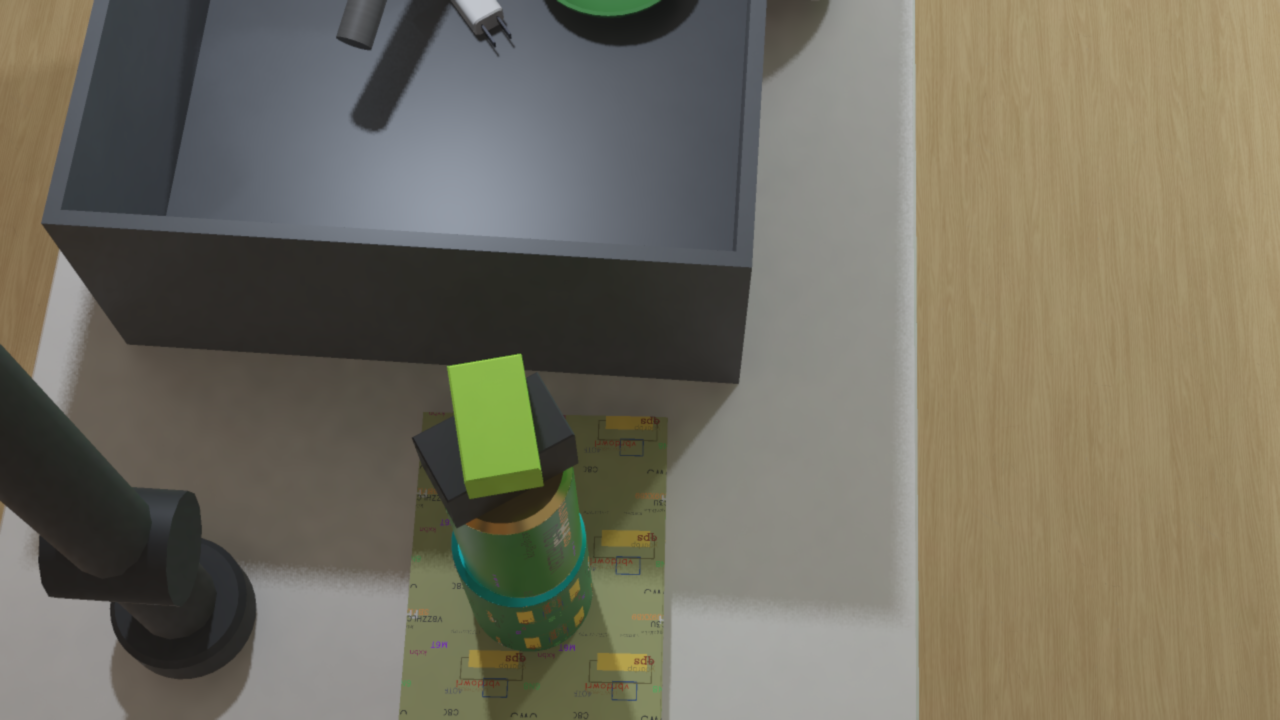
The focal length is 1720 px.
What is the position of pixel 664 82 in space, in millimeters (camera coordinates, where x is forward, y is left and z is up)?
(1193, -17, 193)

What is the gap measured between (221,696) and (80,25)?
4.547 feet

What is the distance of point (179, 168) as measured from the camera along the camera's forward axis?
3.837 ft

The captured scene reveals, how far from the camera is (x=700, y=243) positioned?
114.3 centimetres

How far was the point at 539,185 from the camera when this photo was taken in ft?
3.811

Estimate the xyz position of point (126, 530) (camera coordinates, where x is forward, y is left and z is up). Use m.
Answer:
(0.855, 0.256, -0.085)

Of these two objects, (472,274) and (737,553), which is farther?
(737,553)

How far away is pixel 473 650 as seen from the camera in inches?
40.37

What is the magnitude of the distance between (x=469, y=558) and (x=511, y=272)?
0.179 m

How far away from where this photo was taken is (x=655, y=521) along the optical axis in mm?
1056

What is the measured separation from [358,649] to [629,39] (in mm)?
463

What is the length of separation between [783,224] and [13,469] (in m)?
0.571

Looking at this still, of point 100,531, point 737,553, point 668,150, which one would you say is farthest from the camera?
point 668,150

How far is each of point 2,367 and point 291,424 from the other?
41.5 cm

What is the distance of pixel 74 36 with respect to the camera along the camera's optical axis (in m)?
2.172

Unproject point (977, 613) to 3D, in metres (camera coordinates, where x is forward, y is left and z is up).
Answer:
(1.868, -0.367, -0.276)

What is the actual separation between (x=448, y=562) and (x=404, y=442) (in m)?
0.091

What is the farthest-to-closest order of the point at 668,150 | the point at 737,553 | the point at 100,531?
the point at 668,150 → the point at 737,553 → the point at 100,531

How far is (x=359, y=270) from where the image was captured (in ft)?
3.252

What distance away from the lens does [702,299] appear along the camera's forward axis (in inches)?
39.10

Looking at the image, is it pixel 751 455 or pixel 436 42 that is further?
pixel 436 42

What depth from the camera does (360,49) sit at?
1.206 meters

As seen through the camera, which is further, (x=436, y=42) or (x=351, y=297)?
(x=436, y=42)
